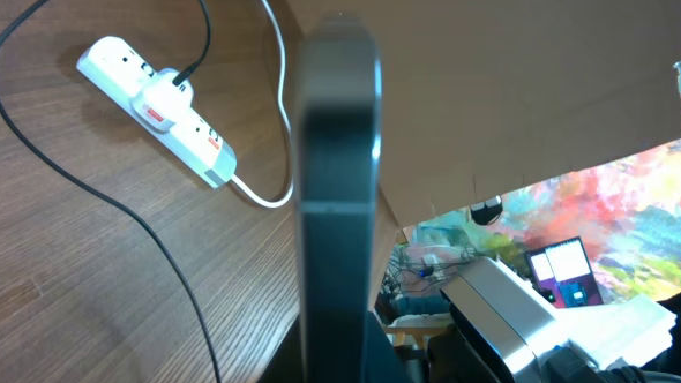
Q: Report the depth value at the surface at [266, 187]. Tell me briefly.
A: 58.6 centimetres or so.
Q: Is the surface at [573, 43] less than 93 centimetres out from the lens? True or false?
A: true
Q: What's nearer the camera in this picture, the surface at [496, 185] or the surface at [255, 335]? Tell me briefly.
A: The surface at [255, 335], by the look of it.
Q: Does the surface at [573, 204] appear closer to the camera than the surface at [12, 277] in this picture? True or false?
A: false
Q: Report the point-to-point distance between the surface at [88, 90] and the surface at [496, 185]. Answer in a sentence.
A: That's roughly 82.3 centimetres.
